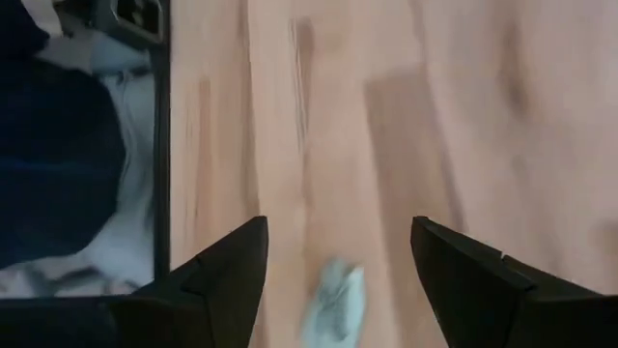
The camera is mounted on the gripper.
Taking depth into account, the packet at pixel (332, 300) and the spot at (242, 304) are 11.9 centimetres apart.
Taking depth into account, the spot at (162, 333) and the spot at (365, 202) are 15.2 centimetres apart.
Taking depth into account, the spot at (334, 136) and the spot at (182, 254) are 15.8 centimetres apart.
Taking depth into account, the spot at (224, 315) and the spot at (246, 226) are 3.2 centimetres apart.
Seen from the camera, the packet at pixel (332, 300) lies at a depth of 18.7 centimetres.
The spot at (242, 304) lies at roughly 7.9 centimetres from the camera.
